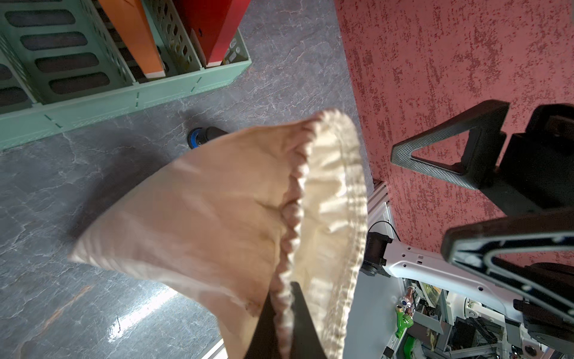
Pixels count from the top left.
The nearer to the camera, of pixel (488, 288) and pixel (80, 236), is pixel (80, 236).
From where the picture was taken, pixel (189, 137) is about 33.3 cm away.
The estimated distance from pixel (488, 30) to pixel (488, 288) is 48.8 cm.
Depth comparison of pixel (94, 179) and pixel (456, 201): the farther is pixel (456, 201).
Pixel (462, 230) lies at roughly 8.5 cm from the camera.
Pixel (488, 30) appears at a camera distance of 43.2 cm.
